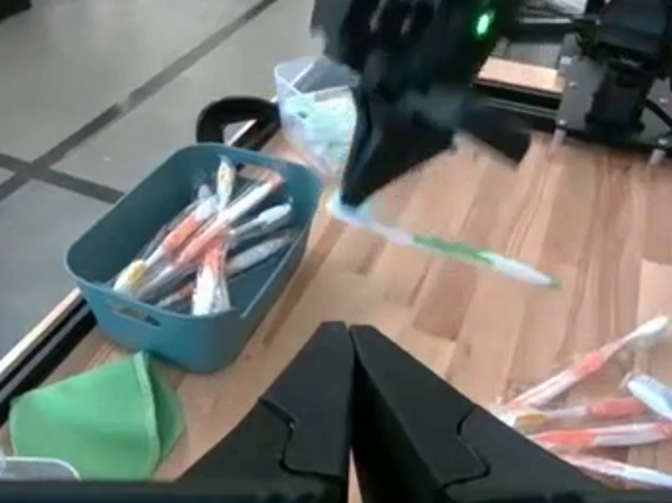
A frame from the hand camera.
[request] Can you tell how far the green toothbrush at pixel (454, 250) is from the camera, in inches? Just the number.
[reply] 23.6
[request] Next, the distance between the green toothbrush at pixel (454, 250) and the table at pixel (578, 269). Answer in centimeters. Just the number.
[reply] 11.2
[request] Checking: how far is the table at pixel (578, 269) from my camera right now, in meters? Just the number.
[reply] 0.588
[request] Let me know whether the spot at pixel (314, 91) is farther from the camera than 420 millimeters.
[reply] yes
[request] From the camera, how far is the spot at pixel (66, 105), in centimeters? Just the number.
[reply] 252.8
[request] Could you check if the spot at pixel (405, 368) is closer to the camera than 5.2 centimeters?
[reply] no
